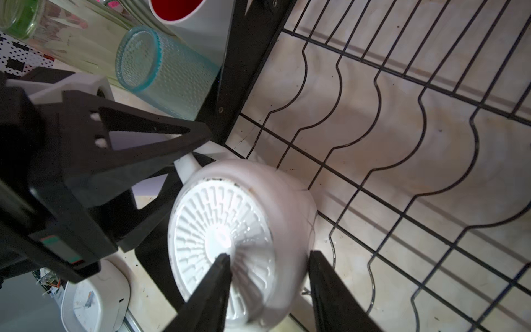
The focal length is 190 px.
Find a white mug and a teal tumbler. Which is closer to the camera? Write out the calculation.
White mug: at (222, 229), depth ~ 9.7 cm
Teal tumbler: at (164, 77), depth ~ 16.0 cm
Comparison: 9.7 < 16.0
Answer: white mug
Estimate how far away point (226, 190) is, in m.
0.09
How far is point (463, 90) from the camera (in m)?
0.14
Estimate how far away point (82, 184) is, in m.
0.08
